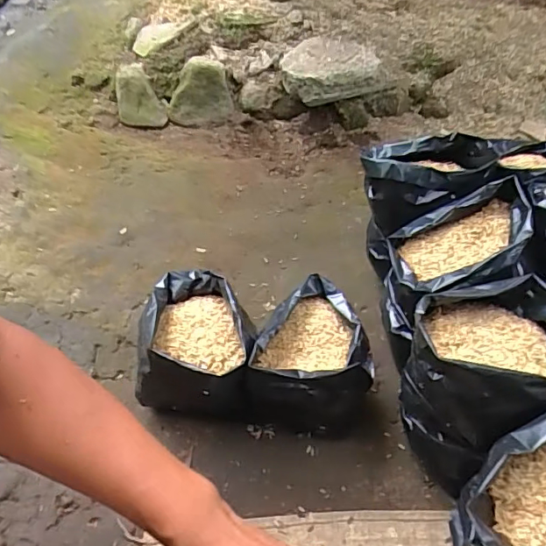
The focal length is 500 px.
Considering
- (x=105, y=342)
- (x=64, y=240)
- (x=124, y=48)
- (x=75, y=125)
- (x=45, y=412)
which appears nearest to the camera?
(x=45, y=412)

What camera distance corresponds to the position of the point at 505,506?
0.410 m

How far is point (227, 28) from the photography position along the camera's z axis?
101.8cm

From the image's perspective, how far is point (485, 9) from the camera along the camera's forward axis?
108.6cm

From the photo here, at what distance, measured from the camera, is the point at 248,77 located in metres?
0.995

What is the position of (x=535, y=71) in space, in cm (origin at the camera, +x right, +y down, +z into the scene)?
(54.4, -41.7, 100.9)

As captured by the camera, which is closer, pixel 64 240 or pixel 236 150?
pixel 64 240

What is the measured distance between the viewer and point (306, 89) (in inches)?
36.97

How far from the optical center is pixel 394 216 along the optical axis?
0.675 metres

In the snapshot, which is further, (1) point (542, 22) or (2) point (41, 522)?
(1) point (542, 22)

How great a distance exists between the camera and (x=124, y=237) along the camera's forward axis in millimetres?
782

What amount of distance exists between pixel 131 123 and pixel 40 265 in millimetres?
396

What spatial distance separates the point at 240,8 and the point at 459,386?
92.3 centimetres

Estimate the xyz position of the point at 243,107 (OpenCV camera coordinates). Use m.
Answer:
(-0.058, -0.329, 0.996)

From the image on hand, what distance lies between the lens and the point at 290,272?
773 mm

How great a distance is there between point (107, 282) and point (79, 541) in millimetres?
338

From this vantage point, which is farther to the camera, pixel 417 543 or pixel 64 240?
pixel 64 240

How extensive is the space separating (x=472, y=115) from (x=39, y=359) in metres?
0.943

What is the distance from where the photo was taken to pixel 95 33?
110.1cm

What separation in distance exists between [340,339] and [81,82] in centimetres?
77.5

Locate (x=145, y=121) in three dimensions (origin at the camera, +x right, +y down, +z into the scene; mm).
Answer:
(-250, -299, 997)

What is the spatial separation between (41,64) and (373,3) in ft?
2.332

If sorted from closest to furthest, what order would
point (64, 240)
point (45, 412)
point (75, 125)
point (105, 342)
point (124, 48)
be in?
point (45, 412) < point (105, 342) < point (64, 240) < point (75, 125) < point (124, 48)
